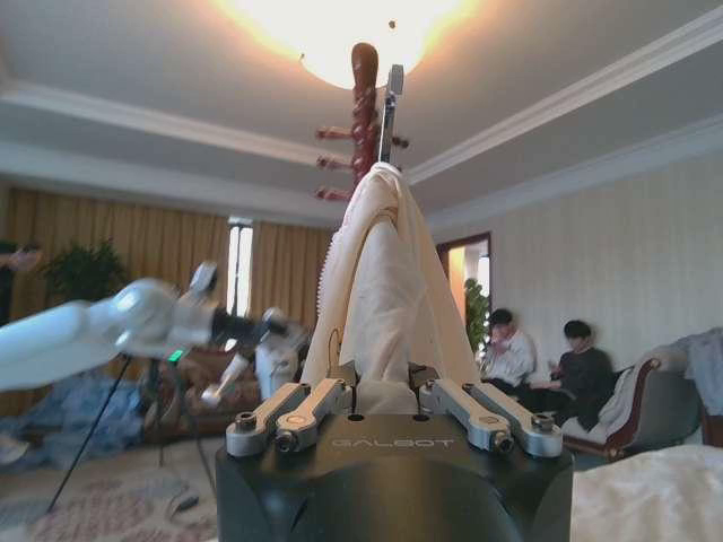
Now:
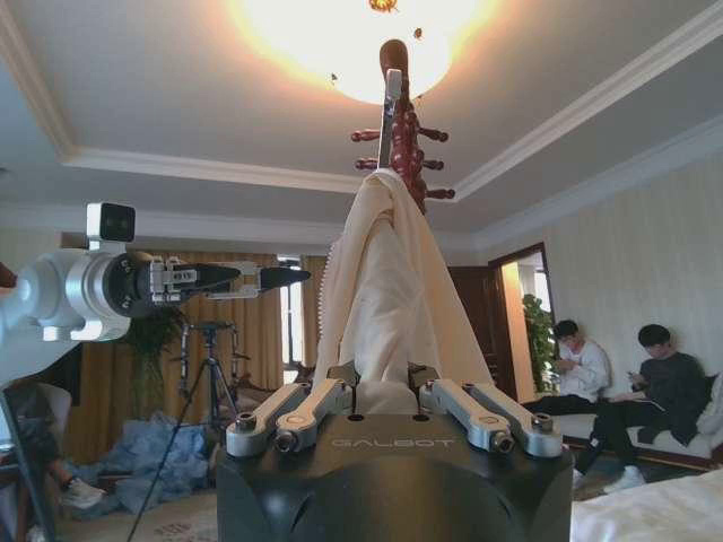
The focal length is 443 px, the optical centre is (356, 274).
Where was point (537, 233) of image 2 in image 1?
[486, 222]
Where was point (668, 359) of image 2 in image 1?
[584, 353]
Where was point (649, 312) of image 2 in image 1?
[575, 308]
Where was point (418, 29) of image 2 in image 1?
[392, 22]
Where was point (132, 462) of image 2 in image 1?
[62, 417]
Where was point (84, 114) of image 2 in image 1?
[25, 47]
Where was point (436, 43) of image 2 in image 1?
[409, 36]
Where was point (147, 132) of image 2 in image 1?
[98, 76]
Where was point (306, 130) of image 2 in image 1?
[270, 96]
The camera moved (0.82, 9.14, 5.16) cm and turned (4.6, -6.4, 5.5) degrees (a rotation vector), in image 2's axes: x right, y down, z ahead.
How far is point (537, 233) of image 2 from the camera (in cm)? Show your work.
Match in image 1: (486, 222)
Lens distortion: small
Corrected for the turn = (486, 222) rotated by (-4.6, 6.4, -5.5) degrees = (536, 241)
Shift in y = 241 - 233 = 8 px, too small to triangulate
Estimated depth ≈ 480.7 cm
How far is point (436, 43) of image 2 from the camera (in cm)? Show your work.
Match in image 1: (409, 36)
Lens distortion: small
Corrected for the turn = (409, 36) rotated by (-4.6, 6.4, -5.5) degrees = (436, 70)
Shift in y = 70 - 43 = 27 px
Pixels from centre = 70 - 274 = -204 px
Depth = (focal length · move down - pixels from centre · move ahead) / shift = (443 · 9.14 - (-204) · 5.16) / 27 = (4049.02 - (-1052.64)) / 27 = 5101.66 / 27 = 189.0 cm
